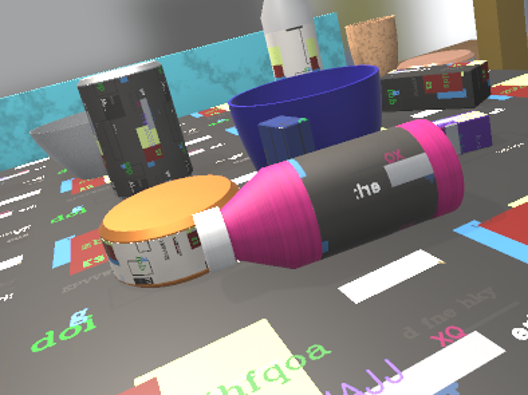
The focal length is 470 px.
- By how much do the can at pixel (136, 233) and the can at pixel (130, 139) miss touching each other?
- 8 cm
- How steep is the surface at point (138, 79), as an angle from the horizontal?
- 89°
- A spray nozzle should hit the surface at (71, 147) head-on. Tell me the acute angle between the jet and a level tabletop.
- 24°
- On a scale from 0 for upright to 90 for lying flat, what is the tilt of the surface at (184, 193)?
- 90°
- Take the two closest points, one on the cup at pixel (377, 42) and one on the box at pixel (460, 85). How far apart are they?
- 10 cm
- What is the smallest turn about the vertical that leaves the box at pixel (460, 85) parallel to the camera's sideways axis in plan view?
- 43°
